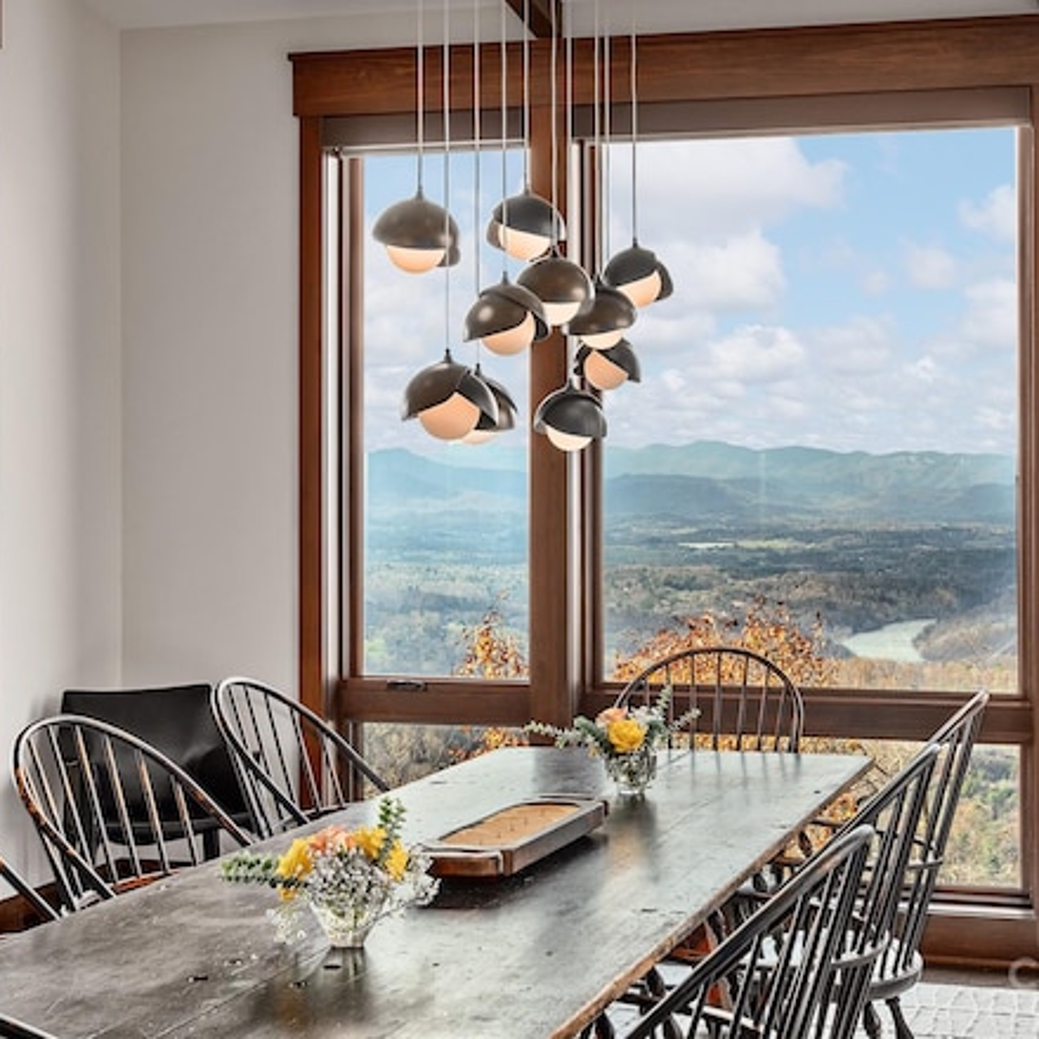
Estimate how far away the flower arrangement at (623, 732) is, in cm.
376.8
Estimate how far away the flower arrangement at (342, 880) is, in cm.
250.6
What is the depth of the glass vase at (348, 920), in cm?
252.1
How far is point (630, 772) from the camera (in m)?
3.777
